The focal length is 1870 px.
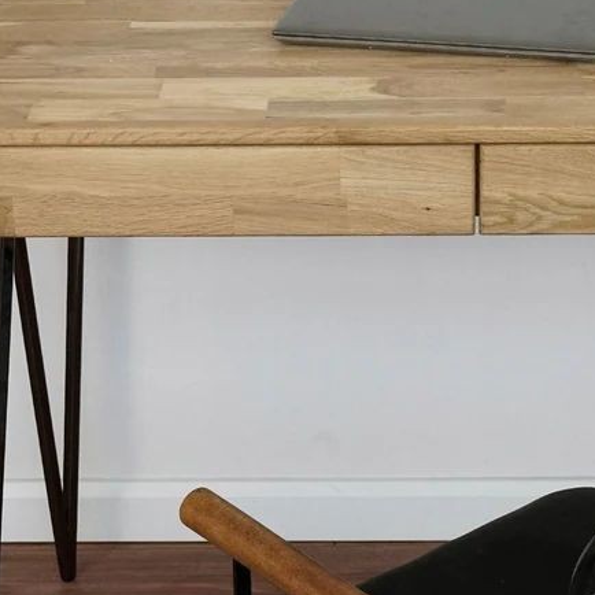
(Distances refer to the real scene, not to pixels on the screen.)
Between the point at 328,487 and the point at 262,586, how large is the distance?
0.52 ft

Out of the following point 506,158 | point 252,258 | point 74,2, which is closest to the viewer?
point 506,158

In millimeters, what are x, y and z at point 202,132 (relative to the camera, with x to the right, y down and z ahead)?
(-85, -149, 1710)

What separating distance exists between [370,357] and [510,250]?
24 cm

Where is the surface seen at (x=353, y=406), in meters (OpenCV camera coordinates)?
(0.07, 0.14, 2.45)

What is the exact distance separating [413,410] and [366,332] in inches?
5.2

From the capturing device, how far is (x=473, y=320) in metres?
2.38

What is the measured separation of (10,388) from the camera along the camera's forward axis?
2491mm

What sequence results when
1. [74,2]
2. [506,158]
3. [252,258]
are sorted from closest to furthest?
[506,158] → [74,2] → [252,258]

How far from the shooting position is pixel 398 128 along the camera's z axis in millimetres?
1691

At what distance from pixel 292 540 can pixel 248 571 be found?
42.3 inches

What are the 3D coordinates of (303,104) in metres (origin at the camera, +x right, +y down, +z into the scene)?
(0.01, -0.18, 1.74)

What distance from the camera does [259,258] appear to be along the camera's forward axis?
2.36 meters

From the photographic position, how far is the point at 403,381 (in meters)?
2.43

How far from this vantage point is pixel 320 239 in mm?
2353

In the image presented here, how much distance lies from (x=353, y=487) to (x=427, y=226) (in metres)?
0.82

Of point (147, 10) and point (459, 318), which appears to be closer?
point (147, 10)

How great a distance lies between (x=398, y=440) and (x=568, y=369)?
0.25 meters

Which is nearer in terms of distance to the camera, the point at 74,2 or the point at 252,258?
the point at 74,2

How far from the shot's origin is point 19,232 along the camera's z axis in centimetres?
177

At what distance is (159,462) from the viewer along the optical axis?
8.24ft

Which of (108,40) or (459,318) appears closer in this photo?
(108,40)

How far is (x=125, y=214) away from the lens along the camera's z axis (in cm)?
175
